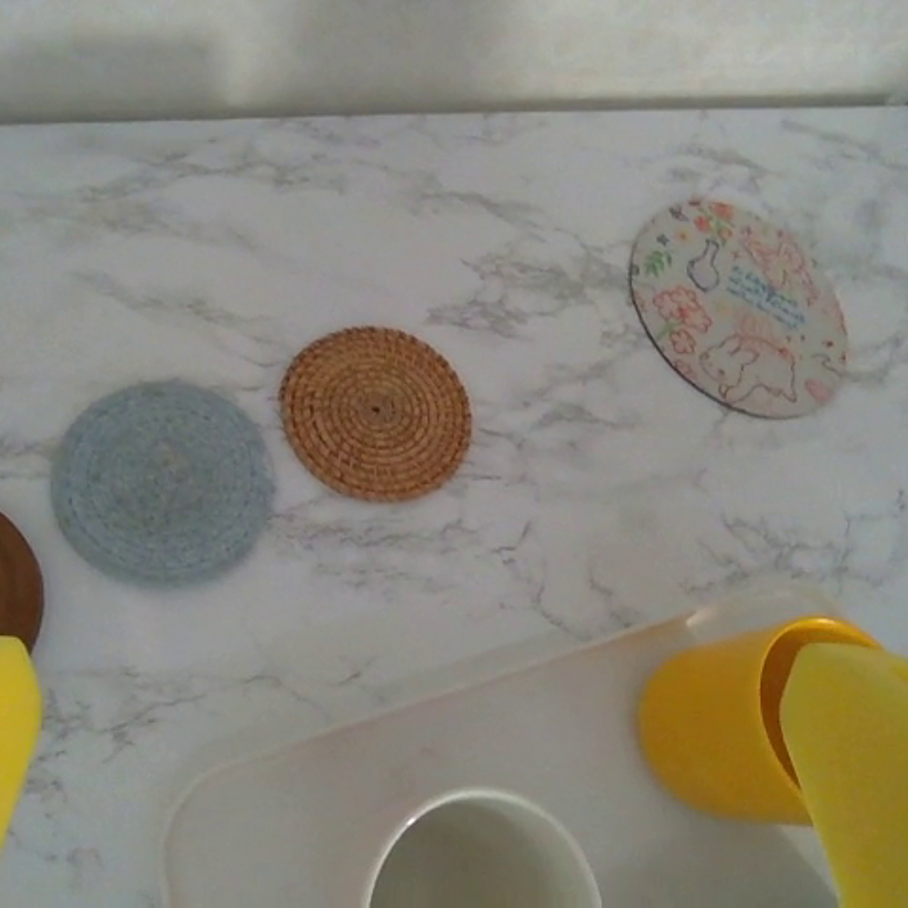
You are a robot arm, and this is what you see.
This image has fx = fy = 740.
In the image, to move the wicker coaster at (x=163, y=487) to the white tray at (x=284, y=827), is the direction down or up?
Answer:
down
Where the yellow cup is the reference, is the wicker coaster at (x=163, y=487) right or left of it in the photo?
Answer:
left
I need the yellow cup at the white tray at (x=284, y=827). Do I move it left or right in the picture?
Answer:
left
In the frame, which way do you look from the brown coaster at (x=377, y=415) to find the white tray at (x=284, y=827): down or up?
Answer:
down
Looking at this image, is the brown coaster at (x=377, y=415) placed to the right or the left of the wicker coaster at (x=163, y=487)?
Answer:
right
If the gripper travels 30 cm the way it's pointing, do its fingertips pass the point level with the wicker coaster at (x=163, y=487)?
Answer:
yes
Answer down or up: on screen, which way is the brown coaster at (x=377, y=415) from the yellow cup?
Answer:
up
